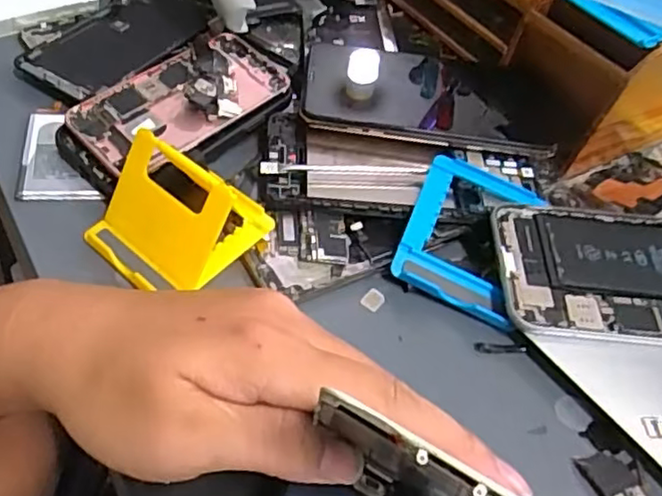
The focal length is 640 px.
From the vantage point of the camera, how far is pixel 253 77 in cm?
40.6

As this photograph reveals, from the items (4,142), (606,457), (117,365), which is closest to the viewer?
(117,365)

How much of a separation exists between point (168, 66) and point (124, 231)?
12.2 centimetres

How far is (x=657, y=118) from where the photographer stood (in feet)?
1.482

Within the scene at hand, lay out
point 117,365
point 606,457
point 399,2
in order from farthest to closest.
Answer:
point 399,2, point 606,457, point 117,365

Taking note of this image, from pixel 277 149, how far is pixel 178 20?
0.516 ft

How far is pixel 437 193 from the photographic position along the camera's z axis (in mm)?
376

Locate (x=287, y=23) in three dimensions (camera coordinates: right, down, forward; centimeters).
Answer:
(-3.2, -16.7, 46.0)

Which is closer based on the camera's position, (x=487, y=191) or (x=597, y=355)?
(x=597, y=355)

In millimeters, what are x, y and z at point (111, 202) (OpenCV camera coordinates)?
(-121, -25, 338)

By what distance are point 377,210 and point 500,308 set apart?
3.22 inches

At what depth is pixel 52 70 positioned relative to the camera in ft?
1.280

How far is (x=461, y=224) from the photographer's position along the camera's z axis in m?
0.382

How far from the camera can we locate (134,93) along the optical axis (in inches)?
14.77

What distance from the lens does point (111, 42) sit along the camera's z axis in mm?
423

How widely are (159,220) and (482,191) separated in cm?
18.8

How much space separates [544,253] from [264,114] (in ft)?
0.583

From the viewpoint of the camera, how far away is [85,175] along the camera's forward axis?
13.79 inches

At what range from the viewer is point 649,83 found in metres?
0.398

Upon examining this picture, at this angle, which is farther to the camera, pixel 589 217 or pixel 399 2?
pixel 399 2

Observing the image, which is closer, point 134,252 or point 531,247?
point 134,252

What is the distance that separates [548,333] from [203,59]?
9.98 inches

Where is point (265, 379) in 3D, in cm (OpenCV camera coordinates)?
(-2.3, 4.4, 22.2)
